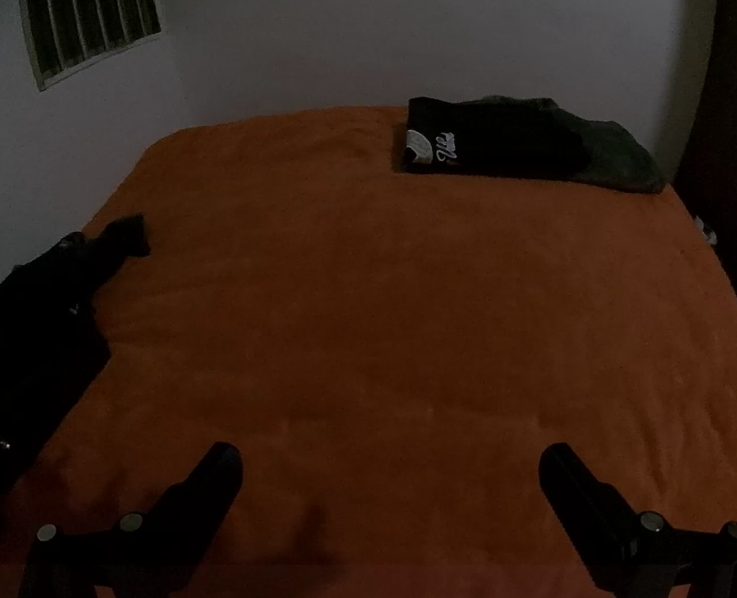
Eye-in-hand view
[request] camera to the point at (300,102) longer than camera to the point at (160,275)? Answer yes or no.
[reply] yes
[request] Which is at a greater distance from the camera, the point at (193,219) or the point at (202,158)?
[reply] the point at (202,158)
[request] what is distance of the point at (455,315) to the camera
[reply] 42.0 cm
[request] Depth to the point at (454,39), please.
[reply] 75.5 cm
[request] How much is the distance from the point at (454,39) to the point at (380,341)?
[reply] 86.5 cm
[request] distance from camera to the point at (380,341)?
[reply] 41.0 cm
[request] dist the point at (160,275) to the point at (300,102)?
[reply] 71.5 cm
